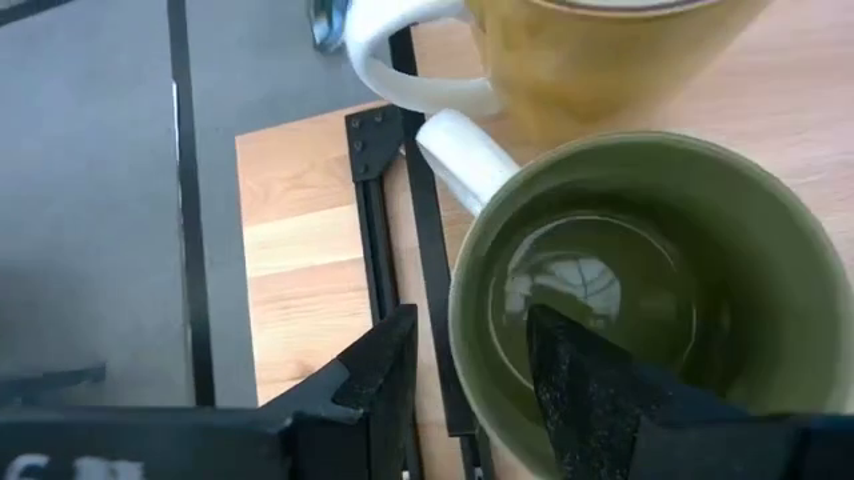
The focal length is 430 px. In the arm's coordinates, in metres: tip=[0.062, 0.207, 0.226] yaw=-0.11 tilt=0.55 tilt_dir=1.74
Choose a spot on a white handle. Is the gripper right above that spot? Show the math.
White handle: pixel (446, 98)
Where the gripper would land: (473, 319)
Offset right in the picture ~ -0.010 m
Offset up in the picture ~ 0.079 m
Picture right, in the arm's axes = (cos(yaw), sin(yaw)) = (cos(-0.11), sin(-0.11)) = (0.994, -0.110)
Picture up, in the arm's axes = (-sin(yaw), cos(yaw)) = (0.110, 0.994)
Move = offset right * picture right + offset up * picture up = -0.010 * (0.994, -0.110) + 0.079 * (0.110, 0.994) = (-0.001, 0.080) m
Target = tip + move = (0.062, 0.207) + (-0.001, 0.080) = (0.061, 0.287) m
Length of the move = sqrt((-0.001)**2 + 0.080**2) = 0.080 m
Lined up (within 0.02 m)? 0.080 >= 0.02, so no
